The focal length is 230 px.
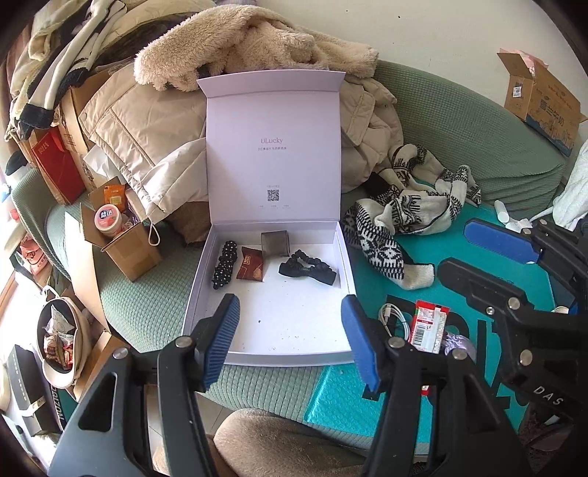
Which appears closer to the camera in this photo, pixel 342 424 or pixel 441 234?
pixel 342 424

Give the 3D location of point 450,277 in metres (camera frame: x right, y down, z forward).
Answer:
(0.085, 0.022, 0.097)

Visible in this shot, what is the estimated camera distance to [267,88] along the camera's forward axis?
315 millimetres

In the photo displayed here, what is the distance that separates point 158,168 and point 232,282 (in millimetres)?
231

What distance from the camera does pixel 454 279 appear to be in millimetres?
95

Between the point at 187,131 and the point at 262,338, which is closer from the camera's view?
the point at 262,338

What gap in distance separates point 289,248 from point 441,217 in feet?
1.071

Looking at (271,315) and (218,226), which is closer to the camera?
(271,315)

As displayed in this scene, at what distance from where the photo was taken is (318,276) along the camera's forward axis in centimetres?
36.1

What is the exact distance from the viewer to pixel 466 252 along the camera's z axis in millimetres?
403

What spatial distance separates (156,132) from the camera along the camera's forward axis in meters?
0.324

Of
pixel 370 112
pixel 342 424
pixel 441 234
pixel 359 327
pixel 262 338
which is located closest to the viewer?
pixel 359 327

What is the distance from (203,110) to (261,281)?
0.329 metres

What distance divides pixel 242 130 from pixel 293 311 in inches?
11.94

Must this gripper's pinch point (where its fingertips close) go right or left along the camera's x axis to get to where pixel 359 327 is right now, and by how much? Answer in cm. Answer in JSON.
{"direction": "right", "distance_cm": 3.0}

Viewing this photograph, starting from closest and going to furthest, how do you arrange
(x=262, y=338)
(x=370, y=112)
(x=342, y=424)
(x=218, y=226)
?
(x=342, y=424), (x=262, y=338), (x=218, y=226), (x=370, y=112)

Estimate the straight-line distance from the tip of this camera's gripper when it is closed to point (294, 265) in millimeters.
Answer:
244

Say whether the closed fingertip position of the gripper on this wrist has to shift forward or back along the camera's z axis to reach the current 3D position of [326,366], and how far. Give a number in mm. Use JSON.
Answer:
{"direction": "forward", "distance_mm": 142}

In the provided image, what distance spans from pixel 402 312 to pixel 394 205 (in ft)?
0.680

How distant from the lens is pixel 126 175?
13.35 inches

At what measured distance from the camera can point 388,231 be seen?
1.213ft

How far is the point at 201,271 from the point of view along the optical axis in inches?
12.86

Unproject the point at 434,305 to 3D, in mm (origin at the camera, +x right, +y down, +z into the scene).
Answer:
(216, 105, 279)

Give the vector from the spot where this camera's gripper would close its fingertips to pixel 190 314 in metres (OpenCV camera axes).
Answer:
(-0.138, 0.073, 0.145)

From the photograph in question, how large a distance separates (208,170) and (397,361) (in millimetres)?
379

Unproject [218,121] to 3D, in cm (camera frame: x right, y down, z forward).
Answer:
(-12.3, -19.6, 33.6)

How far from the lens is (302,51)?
0.323 m
